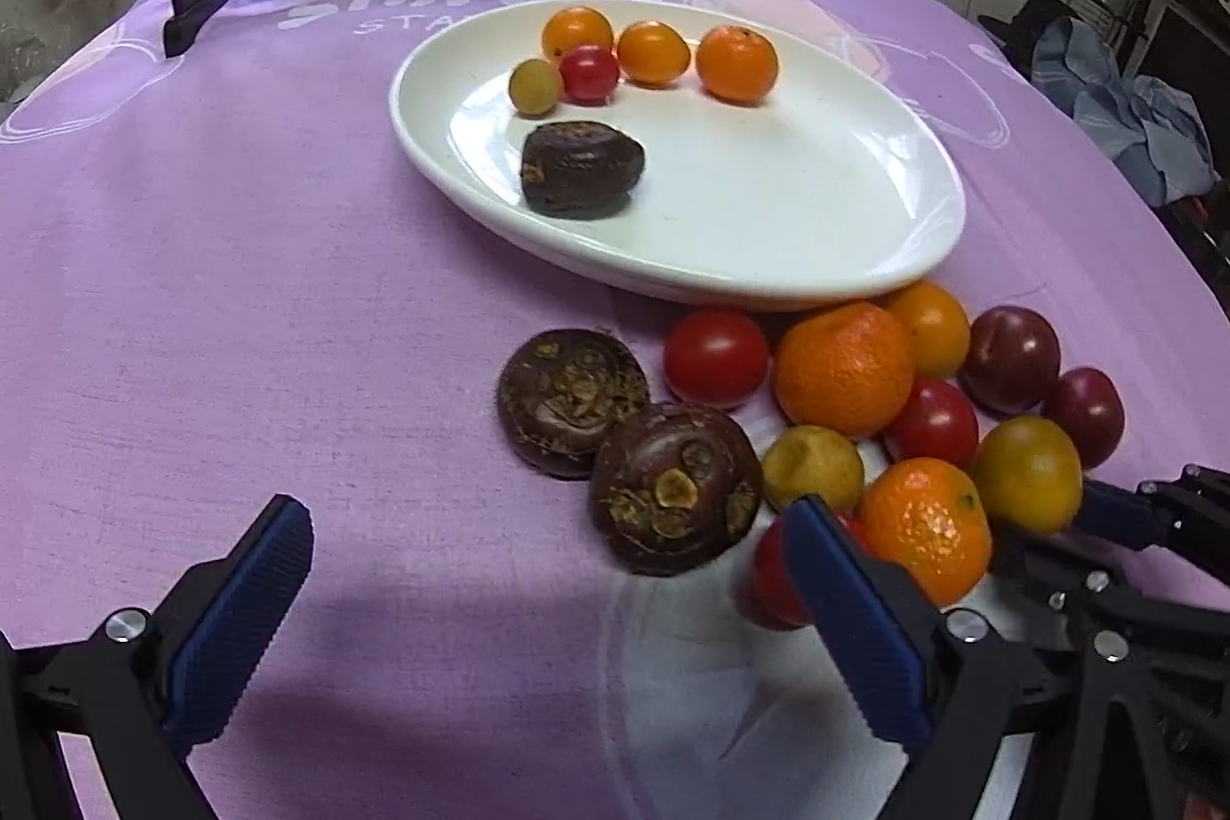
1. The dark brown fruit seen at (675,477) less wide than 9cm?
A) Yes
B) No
A)
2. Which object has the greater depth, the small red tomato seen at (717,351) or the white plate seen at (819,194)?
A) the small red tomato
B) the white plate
B)
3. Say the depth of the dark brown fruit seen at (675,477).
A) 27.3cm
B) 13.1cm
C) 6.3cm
B)
